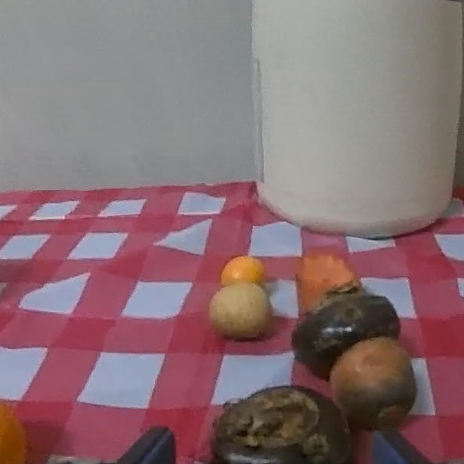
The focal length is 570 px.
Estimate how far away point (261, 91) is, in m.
0.316
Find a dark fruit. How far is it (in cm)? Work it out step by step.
Pixel: (279, 445)
Edge pixels: (211, 450), (352, 450)
Size in pixels = 352 - 211 = 141 px
Physical size ~ 4.2 cm
Distance from the camera = focal length * physical size / size in pixels = 570 * 4.2 / 141 = 17.0 cm
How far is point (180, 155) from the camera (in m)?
0.459
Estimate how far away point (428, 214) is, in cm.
33.2
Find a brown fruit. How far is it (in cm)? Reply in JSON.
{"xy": [371, 377], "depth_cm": 18.6}
